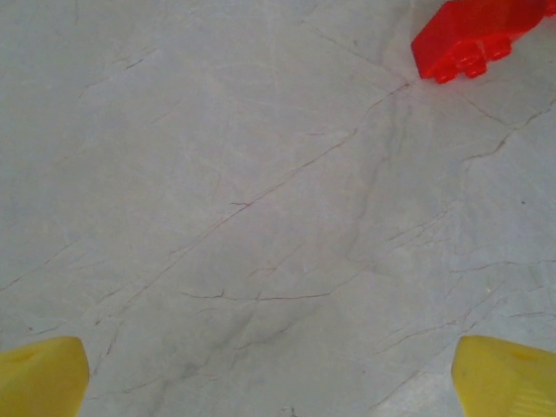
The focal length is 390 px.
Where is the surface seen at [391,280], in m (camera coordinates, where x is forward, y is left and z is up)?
(0.170, -0.050, -0.032)

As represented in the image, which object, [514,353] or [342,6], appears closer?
[514,353]

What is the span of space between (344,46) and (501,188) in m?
0.101

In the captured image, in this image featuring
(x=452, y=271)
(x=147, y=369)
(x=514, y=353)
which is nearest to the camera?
(x=514, y=353)

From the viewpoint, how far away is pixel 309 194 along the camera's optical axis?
6.75 inches

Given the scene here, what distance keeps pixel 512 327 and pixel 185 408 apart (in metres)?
0.145

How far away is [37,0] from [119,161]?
0.083 m

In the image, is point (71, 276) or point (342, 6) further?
point (342, 6)

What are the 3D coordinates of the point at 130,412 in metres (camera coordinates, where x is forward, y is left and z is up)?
(0.147, 0.057, -0.079)

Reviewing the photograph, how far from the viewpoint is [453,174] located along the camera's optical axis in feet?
0.600

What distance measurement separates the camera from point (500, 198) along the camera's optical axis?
0.184 metres

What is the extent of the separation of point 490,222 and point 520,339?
5.3 cm

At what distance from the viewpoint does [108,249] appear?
0.511 feet

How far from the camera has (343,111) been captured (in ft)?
0.591

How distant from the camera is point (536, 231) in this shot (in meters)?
0.184

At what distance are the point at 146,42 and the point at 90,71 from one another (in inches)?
1.09

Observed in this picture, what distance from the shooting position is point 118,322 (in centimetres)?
15.2

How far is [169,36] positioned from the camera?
174 mm

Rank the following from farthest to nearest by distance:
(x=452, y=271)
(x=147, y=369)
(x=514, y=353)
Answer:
(x=452, y=271), (x=147, y=369), (x=514, y=353)

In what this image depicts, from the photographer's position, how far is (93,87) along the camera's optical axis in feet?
0.543

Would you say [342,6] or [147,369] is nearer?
[147,369]

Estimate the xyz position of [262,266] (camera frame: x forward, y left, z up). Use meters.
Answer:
(0.163, 0.007, -0.025)

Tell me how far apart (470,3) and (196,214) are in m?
0.146
